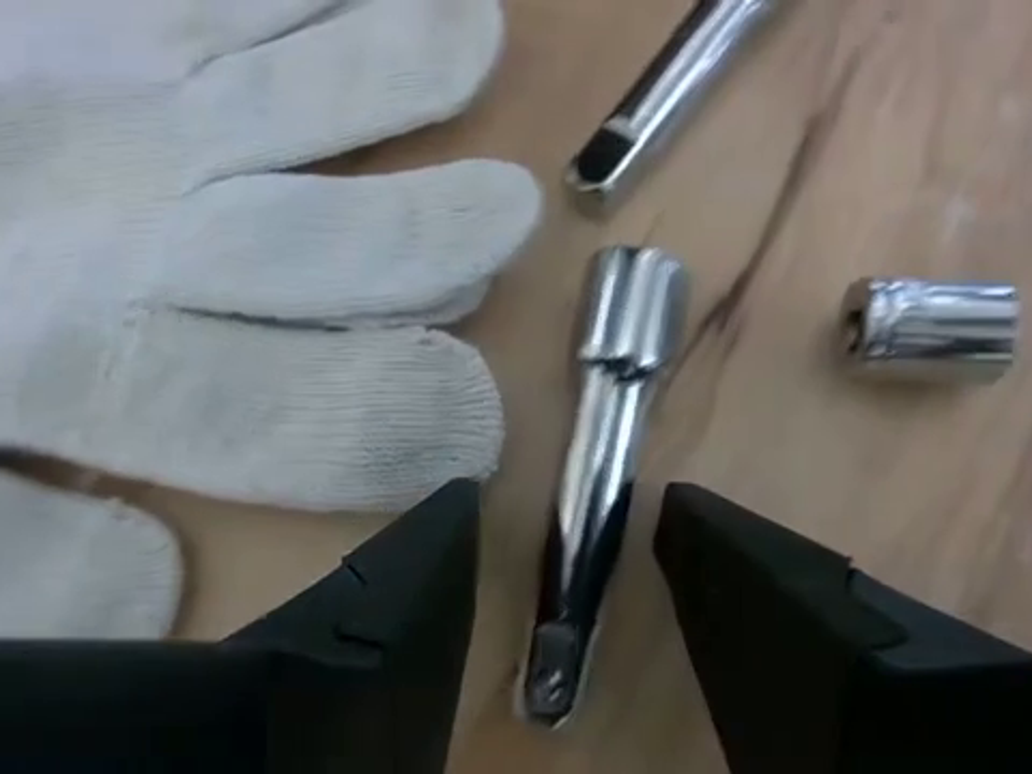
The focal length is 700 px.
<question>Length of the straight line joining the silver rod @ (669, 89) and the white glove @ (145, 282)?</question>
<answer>8.7 cm</answer>
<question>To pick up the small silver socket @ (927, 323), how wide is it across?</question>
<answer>1.4 cm</answer>
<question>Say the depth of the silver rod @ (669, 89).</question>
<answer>11.0 cm</answer>
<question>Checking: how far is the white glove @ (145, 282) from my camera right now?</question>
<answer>10.6 cm</answer>
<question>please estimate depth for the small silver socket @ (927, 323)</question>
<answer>9.5 cm</answer>
